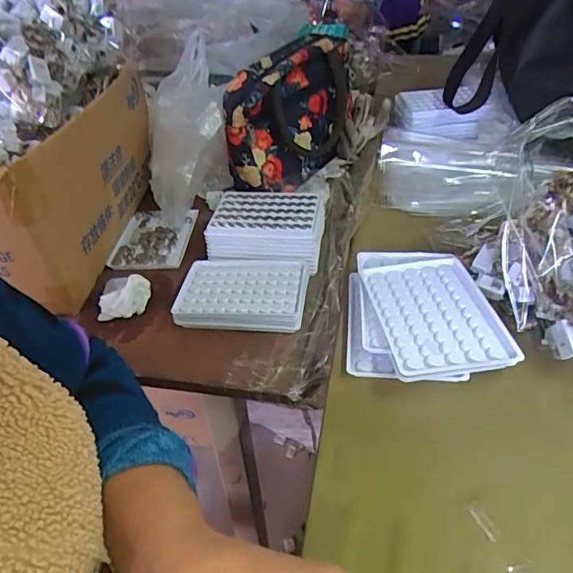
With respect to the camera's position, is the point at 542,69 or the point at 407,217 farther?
the point at 542,69

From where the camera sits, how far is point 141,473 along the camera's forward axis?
0.930 ft

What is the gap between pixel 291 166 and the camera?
0.659 m

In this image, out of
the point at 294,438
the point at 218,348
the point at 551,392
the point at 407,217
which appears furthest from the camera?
the point at 294,438

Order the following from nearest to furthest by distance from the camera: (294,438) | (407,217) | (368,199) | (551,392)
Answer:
1. (551,392)
2. (407,217)
3. (368,199)
4. (294,438)

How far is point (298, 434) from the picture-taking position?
1.117 m

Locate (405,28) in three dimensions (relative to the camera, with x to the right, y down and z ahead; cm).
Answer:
(34.8, -75.6, 144.6)

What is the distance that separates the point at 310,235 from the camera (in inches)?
21.27

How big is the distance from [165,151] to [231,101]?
10.7cm

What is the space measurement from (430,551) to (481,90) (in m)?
0.535

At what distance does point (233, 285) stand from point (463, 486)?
29.5 centimetres

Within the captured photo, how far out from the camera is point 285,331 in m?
0.487

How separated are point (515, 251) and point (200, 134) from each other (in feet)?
1.237

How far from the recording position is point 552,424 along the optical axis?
13.93 inches

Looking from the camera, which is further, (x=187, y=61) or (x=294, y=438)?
(x=294, y=438)

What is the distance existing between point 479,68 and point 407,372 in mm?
534

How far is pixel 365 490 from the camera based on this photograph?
32.6 cm

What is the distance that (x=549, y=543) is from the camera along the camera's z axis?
29.1 centimetres

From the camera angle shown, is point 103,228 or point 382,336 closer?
point 382,336

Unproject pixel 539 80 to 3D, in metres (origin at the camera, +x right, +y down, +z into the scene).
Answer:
(0.335, -0.273, 0.656)

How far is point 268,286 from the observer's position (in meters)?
0.512

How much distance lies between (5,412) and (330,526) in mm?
201

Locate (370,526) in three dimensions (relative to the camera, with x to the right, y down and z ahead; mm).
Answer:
(52, 150, 309)
